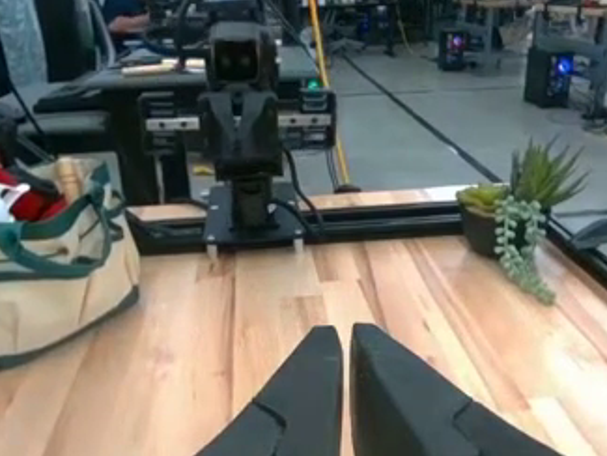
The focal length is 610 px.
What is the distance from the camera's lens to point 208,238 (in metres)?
0.740

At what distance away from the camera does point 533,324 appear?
578 mm

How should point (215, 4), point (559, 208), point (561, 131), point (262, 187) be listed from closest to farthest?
point (215, 4)
point (262, 187)
point (559, 208)
point (561, 131)

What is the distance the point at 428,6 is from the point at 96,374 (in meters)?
6.505

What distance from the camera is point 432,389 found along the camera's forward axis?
78mm

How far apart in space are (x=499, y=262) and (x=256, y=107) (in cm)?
34.4

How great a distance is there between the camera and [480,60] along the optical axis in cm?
676.1

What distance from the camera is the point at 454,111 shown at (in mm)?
5263

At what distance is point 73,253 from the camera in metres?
0.523

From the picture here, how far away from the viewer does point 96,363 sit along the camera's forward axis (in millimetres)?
542

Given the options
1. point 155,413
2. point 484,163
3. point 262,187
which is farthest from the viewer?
point 484,163

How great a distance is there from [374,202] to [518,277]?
0.897ft

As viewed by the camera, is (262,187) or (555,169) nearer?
(555,169)

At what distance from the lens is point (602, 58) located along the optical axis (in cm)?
477.2

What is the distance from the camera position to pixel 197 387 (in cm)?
50.5

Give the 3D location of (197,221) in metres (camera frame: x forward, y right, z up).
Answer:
(0.808, -0.143, 0.008)

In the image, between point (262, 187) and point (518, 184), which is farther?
point (262, 187)

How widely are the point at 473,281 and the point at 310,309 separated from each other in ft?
0.606

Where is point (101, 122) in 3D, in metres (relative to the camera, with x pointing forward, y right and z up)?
(1.195, -0.400, 0.208)

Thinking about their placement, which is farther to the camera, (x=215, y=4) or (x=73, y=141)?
(x=73, y=141)

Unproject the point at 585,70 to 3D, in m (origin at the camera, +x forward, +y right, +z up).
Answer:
(5.034, 2.309, 1.290)

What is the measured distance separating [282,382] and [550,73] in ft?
18.384

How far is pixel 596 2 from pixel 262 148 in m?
5.091
